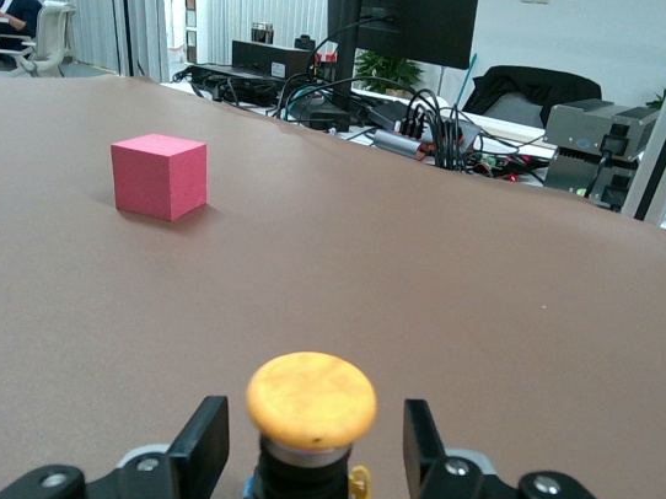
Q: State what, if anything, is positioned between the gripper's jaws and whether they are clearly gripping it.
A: A yellow-topped knob; not clearly gripped
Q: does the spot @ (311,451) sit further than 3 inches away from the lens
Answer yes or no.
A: Yes.
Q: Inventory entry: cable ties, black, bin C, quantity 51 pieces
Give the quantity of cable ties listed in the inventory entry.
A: 51 pieces
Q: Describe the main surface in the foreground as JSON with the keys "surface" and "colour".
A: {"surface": "smooth tabletop", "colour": "brown"}
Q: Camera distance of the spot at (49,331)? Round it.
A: Roughly 11 inches.
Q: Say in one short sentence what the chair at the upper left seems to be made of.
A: It seems to be made mostly of pale plastic.
